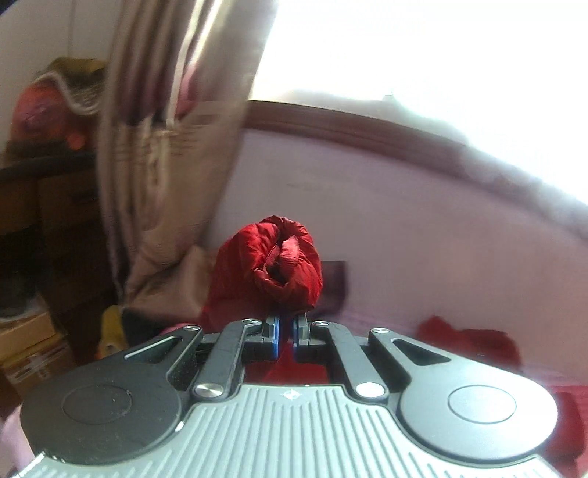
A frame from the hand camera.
I want to know how far the surface at [500, 232] is from the camera. Give it in cm.
About 40.3 cm
I want to know how far the surface at [462, 187] is from the camera. Give it in cm.
About 42.1 cm
I want to know how far the surface at [188, 96] is from the camera. Give it in cm.
About 49.7 cm
I want to know how far the surface at [290, 290] is from the camera. Give it in cm.
About 11.7 cm
I want to know how far the surface at [153, 288] is from the camera. Give it in cm.
About 55.5 cm
I want to know how far the surface at [362, 84] is from the camera. Give it in cm.
About 45.3 cm
